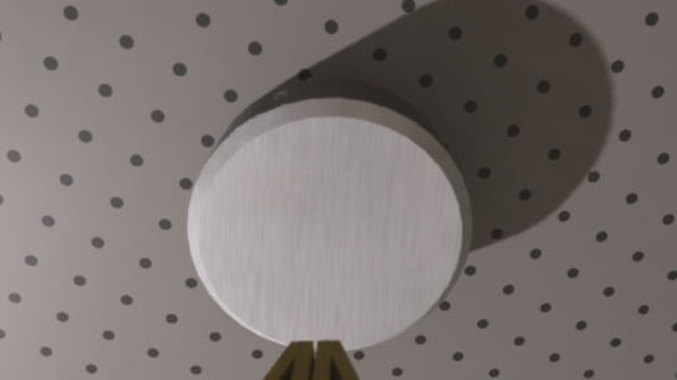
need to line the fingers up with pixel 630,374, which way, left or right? right
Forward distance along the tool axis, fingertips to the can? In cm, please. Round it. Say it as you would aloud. five centimetres
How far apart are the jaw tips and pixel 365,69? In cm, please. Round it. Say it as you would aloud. ten centimetres
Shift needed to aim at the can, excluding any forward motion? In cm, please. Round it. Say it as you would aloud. right by zero centimetres / up by one centimetre
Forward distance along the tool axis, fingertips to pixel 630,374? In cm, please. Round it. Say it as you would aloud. nine centimetres
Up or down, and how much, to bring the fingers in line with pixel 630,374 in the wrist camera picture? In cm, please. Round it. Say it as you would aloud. down by eight centimetres
